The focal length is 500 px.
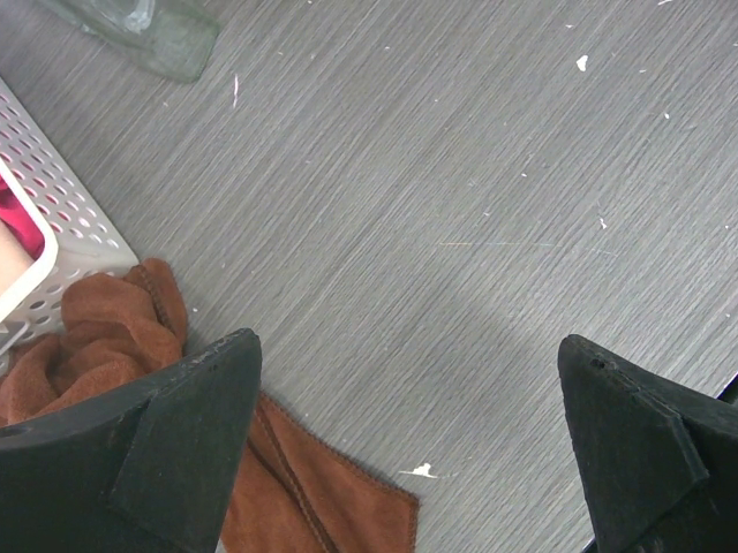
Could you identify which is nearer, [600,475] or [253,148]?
[600,475]

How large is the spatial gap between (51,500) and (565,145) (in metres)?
0.312

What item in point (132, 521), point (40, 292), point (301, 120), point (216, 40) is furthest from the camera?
point (216, 40)

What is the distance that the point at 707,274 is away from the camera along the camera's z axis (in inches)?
10.92

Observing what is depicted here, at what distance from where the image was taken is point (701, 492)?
0.067 m

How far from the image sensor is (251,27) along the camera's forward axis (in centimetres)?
37.2

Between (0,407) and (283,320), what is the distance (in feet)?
0.566

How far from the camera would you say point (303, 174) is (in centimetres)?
34.9

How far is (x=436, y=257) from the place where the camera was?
1.049ft

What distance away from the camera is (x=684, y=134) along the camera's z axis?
0.289m

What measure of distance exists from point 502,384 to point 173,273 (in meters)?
0.238

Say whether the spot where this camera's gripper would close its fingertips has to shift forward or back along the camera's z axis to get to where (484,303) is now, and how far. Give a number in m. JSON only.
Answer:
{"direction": "forward", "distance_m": 0.160}

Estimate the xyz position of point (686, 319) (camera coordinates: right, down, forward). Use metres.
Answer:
(0.189, 0.026, 0.278)

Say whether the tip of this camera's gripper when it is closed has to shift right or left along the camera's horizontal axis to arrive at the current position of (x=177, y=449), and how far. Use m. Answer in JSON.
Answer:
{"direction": "left", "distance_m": 0.050}

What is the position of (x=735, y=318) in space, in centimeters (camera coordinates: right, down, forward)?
(21.5, 2.5, 27.1)

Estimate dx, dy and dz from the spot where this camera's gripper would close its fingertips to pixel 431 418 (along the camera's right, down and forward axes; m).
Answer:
(0.028, 0.070, 0.160)

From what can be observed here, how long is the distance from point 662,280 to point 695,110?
10.9 cm

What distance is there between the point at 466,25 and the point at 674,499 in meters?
0.330

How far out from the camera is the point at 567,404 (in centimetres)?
13.2

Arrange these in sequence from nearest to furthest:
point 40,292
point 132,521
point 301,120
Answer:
point 132,521, point 40,292, point 301,120

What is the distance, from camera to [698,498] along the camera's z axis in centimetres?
6.8

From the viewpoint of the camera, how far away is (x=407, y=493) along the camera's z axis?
0.306 m

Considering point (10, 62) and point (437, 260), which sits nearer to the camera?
point (437, 260)

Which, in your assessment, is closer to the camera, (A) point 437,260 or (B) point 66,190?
(A) point 437,260

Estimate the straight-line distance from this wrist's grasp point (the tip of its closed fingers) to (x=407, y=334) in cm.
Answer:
17.1

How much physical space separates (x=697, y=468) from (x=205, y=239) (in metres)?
0.339

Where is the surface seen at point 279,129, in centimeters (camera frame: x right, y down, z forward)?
(-6.2, -10.3, 35.7)
